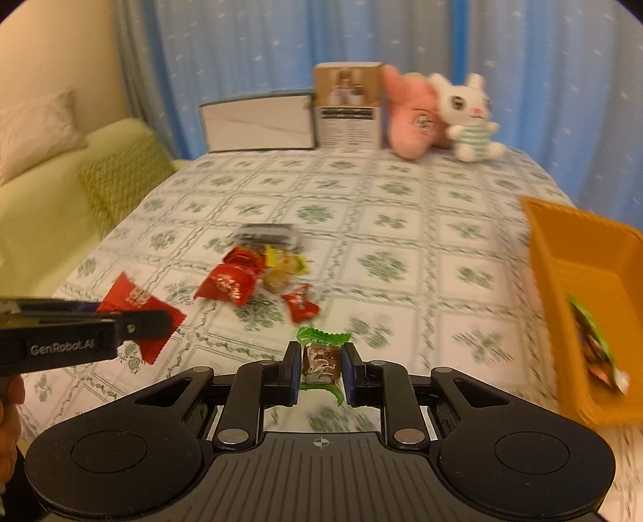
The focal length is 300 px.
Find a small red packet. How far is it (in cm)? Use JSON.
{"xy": [233, 283], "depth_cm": 26.8}
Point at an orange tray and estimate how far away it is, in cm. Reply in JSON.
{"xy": [572, 256], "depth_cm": 27.8}
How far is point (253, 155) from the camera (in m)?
0.60
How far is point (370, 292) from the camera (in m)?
0.28
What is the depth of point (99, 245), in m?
0.39
